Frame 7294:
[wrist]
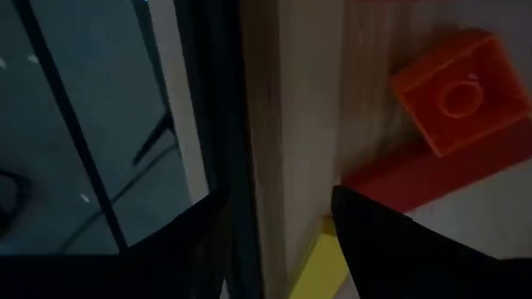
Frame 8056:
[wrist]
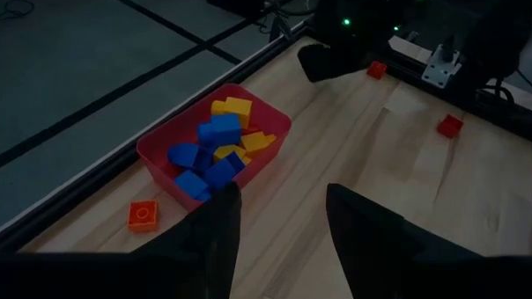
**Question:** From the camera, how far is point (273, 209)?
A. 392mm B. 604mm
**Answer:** A. 392mm

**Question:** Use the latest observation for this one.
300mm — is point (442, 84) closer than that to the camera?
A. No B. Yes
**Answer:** A. No

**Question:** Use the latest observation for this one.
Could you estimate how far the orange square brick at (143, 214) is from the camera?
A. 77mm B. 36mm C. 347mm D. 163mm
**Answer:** C. 347mm

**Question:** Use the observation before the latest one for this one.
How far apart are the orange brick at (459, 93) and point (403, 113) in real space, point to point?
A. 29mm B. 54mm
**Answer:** A. 29mm

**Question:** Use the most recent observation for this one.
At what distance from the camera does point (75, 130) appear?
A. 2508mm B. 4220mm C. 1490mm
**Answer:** C. 1490mm

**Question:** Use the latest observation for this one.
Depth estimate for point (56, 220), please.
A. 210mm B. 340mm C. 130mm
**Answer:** B. 340mm

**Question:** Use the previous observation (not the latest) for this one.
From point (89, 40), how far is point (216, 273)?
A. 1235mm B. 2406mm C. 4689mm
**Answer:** A. 1235mm

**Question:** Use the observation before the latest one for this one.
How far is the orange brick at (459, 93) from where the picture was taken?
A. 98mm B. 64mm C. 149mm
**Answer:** A. 98mm

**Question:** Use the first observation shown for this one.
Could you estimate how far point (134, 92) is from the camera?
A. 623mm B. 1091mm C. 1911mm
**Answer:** B. 1091mm

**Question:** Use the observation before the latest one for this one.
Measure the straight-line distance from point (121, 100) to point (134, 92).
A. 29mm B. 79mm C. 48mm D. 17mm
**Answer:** B. 79mm

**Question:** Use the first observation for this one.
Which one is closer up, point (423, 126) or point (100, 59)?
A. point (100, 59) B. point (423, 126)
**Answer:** B. point (423, 126)

